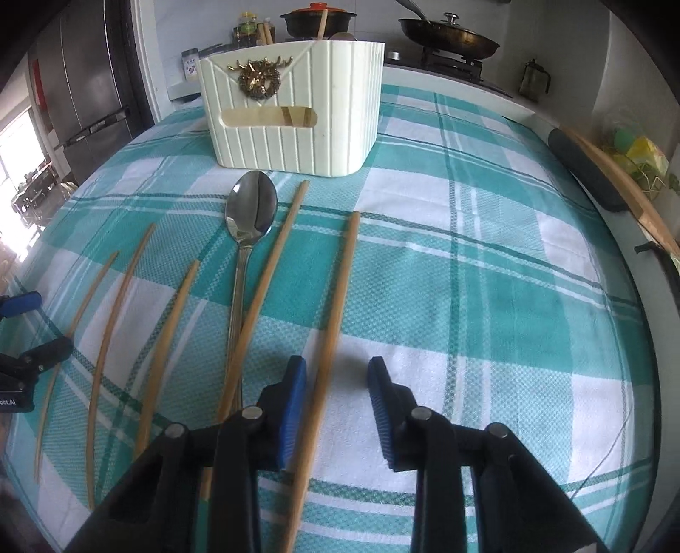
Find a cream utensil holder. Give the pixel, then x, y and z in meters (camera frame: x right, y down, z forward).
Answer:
(293,115), at (-0.035, -0.146, 0.176)

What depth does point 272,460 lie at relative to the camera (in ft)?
0.21

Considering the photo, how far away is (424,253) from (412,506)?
154mm

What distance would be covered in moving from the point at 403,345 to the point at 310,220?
11.2cm

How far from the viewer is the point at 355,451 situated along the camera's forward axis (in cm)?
10.5

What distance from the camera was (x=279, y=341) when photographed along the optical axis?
0.446 feet

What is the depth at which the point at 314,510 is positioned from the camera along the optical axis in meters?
0.09

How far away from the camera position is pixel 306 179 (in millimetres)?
220

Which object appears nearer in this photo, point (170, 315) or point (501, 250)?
point (170, 315)

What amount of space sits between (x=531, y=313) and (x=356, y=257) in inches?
5.11

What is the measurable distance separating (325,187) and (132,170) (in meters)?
0.31

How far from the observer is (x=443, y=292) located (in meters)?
0.15

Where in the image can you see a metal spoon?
[251,215]

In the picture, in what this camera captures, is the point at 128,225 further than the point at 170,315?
Yes

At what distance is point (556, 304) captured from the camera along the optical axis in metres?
0.15

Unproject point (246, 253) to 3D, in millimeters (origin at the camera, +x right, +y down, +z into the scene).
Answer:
(-60, -28, 168)

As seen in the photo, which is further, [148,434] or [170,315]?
[170,315]

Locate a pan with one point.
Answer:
[450,37]

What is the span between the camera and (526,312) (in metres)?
0.14

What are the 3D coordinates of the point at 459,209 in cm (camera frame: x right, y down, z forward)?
(10.8, -7.4, 20.2)
